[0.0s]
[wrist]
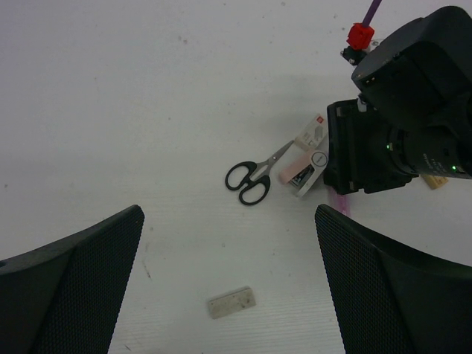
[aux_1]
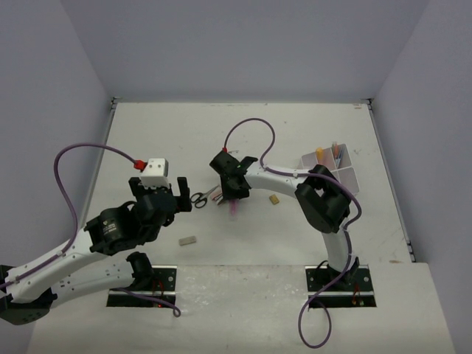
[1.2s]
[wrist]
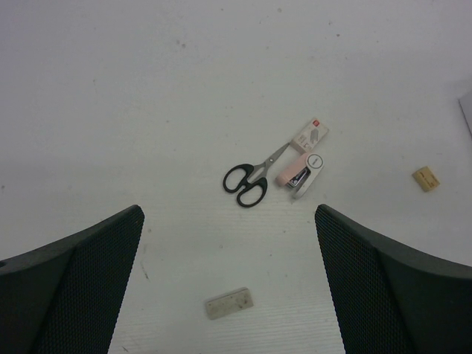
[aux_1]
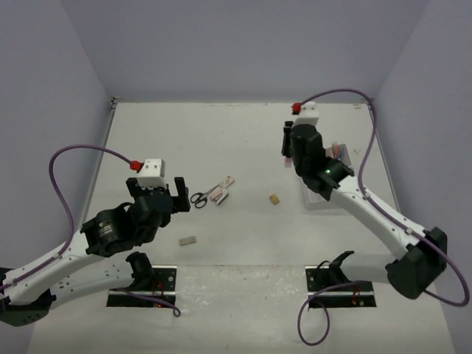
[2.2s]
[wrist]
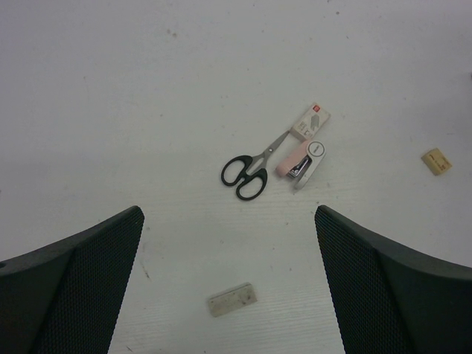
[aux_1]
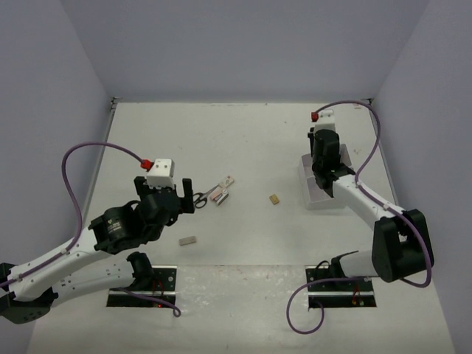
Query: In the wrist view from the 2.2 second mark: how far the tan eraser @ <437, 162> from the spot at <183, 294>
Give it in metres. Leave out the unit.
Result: 0.378
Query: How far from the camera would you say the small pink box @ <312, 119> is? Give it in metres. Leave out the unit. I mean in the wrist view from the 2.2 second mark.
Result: 0.393
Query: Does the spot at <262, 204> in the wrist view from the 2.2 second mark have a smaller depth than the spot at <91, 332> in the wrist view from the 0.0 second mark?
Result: nope
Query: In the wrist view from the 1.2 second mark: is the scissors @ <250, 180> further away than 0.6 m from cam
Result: nope
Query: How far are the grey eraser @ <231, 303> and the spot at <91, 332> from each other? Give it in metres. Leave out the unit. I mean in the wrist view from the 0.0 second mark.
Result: 0.265
